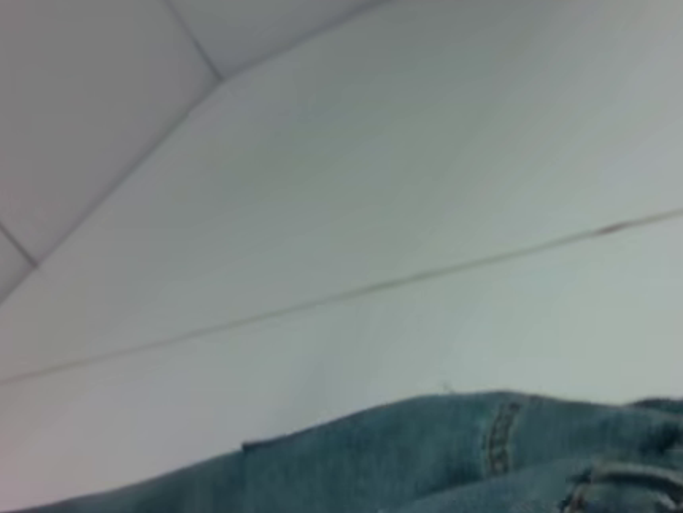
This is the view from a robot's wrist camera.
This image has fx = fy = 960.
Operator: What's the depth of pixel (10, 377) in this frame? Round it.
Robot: about 77 centimeters
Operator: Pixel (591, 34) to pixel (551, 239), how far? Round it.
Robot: about 25 centimeters
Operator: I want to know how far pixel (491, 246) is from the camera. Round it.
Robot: about 49 centimeters
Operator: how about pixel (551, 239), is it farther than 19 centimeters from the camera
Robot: yes
